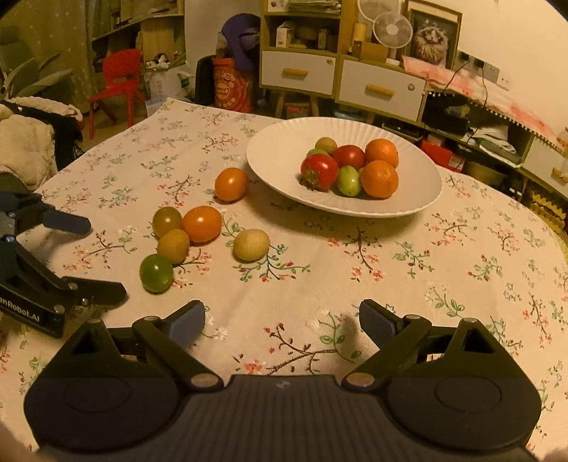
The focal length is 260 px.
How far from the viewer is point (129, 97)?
1.17 metres

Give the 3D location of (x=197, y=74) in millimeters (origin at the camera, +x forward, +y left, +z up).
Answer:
(1180, 464, 915)

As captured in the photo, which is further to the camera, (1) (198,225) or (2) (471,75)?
(2) (471,75)

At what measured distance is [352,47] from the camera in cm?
89.4

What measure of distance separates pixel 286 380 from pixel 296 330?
112 millimetres

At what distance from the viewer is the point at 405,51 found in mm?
906

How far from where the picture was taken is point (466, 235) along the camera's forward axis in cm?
23.4

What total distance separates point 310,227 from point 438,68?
3.726 feet

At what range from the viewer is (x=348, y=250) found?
0.701 feet

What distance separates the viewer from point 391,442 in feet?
0.11

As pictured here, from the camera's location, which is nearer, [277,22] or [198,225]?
[198,225]

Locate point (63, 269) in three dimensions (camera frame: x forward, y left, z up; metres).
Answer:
(0.187, 0.209, -0.026)

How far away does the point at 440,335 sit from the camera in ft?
0.25

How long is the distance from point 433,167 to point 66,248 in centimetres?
40.7

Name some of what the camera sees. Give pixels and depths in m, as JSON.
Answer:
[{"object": "desk", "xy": [462, 284], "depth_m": 0.188}, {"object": "white plate", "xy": [422, 199], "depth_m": 0.215}]

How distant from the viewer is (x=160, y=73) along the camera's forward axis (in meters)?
1.24

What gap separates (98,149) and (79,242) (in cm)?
24.8

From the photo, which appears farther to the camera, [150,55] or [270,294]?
[150,55]
